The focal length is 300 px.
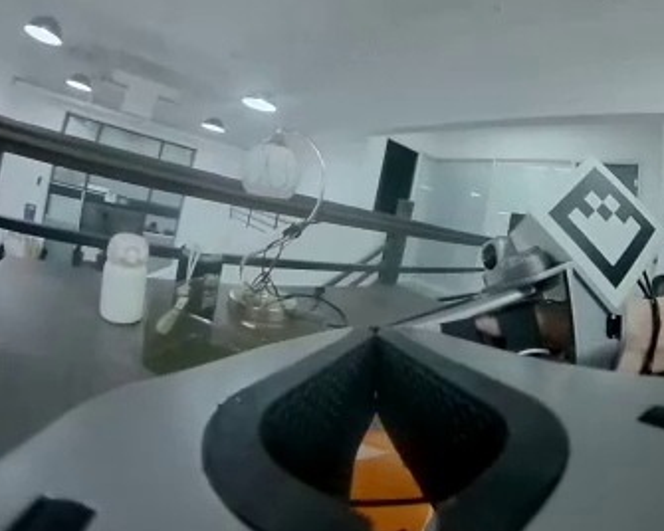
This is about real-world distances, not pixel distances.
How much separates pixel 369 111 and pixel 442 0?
1.625 metres

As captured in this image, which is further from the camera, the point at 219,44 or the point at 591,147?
the point at 219,44

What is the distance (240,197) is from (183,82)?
5.931 m

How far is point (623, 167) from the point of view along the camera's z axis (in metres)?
2.534

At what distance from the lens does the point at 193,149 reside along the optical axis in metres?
5.934

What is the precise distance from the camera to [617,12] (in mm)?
1218

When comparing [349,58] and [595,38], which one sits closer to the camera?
[595,38]

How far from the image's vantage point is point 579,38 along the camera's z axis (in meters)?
1.532

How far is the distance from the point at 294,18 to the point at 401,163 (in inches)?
108.06

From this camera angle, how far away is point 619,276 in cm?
11.3

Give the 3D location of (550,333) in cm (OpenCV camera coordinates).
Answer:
(11.1, 4.2, 13.7)

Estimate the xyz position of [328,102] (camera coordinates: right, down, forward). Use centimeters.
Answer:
(-11.2, -239.0, 398.5)

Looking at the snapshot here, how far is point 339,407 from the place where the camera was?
10.0 cm

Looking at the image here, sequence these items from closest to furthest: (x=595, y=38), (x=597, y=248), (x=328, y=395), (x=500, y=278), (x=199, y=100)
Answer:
1. (x=328, y=395)
2. (x=597, y=248)
3. (x=500, y=278)
4. (x=595, y=38)
5. (x=199, y=100)

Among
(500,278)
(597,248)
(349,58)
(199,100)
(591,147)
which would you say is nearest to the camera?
(597,248)

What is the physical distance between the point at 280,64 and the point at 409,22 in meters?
2.249

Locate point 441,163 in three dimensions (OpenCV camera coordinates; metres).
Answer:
(1.870, -1.709, 4.693)

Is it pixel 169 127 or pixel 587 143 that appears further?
pixel 169 127

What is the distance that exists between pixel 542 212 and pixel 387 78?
12.501ft

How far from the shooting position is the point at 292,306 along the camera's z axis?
66.7 cm

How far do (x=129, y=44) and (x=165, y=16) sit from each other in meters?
1.234

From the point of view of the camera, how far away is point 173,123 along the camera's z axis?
5506 mm

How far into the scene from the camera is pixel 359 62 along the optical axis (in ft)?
11.294
